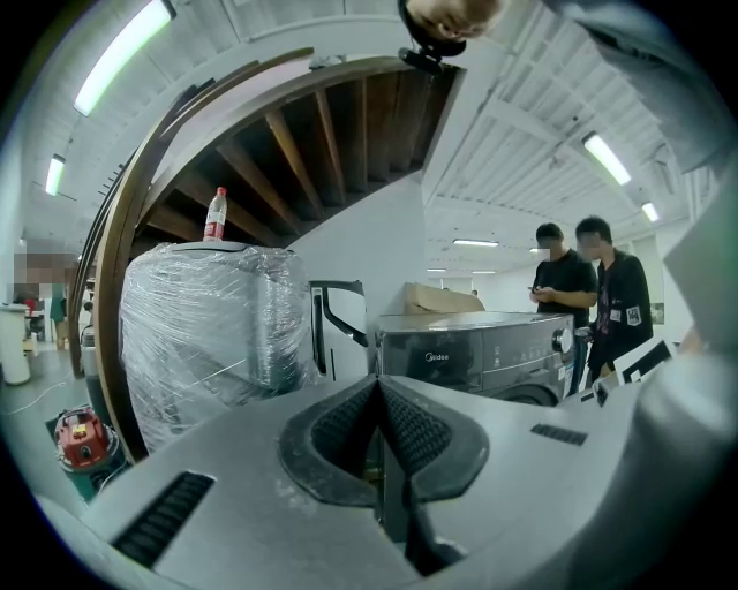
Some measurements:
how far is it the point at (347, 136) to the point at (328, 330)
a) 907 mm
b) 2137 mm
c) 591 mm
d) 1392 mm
d
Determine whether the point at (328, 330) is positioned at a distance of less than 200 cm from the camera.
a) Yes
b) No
a
